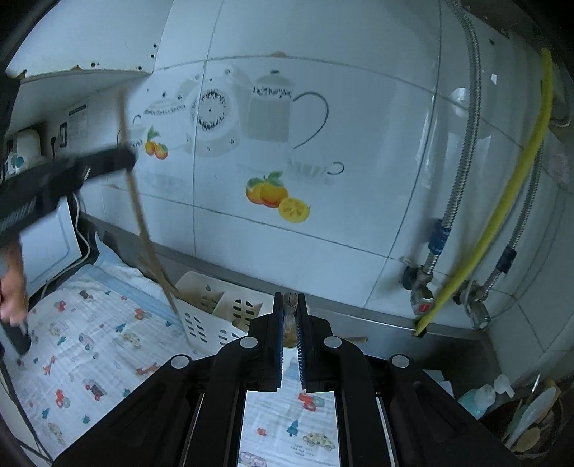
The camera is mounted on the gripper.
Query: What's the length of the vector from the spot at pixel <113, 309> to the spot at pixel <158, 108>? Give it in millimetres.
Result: 422 millimetres or so.
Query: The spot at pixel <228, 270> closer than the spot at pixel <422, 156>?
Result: no
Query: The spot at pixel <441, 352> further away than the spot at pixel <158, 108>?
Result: yes
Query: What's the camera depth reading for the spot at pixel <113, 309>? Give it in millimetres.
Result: Maybe 364 millimetres.
